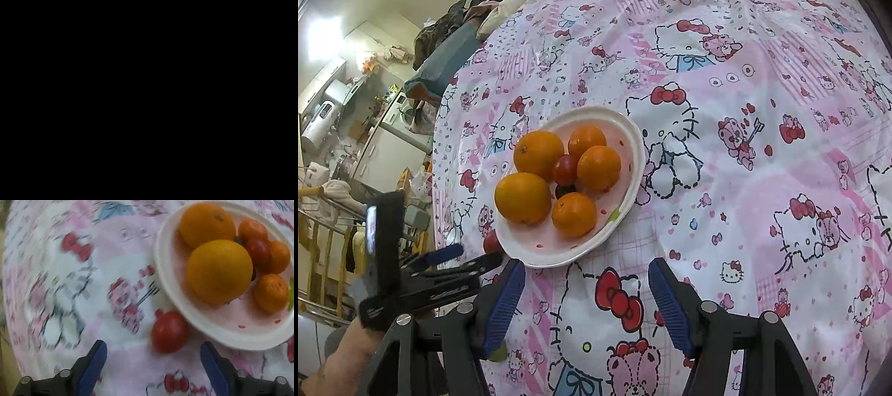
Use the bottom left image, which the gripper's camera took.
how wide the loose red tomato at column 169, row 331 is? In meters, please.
0.035 meters
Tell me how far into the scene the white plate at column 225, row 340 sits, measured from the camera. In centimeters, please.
11.1 centimeters
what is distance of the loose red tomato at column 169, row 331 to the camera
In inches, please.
4.8 inches
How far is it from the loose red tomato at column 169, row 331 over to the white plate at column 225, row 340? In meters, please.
0.048 meters
